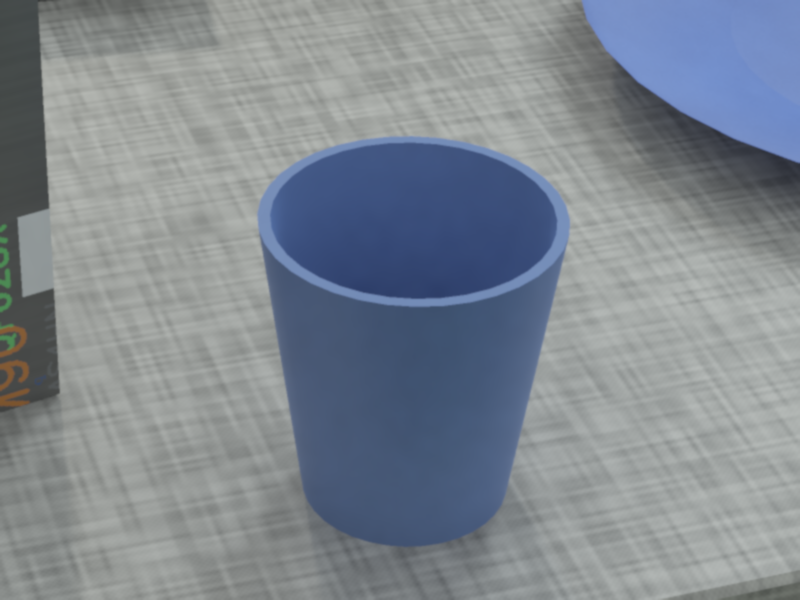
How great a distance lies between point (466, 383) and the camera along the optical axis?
0.62m

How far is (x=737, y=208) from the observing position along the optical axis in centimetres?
78.0

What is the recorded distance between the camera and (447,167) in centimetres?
65.5

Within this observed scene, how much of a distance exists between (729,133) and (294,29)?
15.9 cm

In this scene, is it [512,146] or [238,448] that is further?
[512,146]

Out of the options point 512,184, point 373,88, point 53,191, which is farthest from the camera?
point 373,88

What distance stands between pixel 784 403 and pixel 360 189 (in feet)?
0.43

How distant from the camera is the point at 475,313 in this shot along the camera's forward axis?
0.60m

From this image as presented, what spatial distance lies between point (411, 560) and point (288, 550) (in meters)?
0.03

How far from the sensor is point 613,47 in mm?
819

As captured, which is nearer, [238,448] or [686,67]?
[238,448]

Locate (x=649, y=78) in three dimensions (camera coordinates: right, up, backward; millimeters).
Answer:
(75, 67, -805)

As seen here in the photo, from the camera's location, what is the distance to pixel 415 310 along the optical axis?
597 mm

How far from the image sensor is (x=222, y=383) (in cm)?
70.3

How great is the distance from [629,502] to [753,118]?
0.568 feet

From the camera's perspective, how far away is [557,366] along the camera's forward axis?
71.3 centimetres

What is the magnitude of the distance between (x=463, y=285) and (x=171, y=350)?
0.301 feet

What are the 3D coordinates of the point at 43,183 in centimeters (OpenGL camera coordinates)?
(-8.8, 2.9, -65.8)

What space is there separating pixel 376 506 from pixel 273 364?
0.08m

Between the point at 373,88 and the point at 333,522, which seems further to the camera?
the point at 373,88

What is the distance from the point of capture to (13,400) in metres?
0.69

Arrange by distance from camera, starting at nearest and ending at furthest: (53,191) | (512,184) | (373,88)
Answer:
(512,184) < (53,191) < (373,88)

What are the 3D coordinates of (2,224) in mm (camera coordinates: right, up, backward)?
(-98, 19, -658)
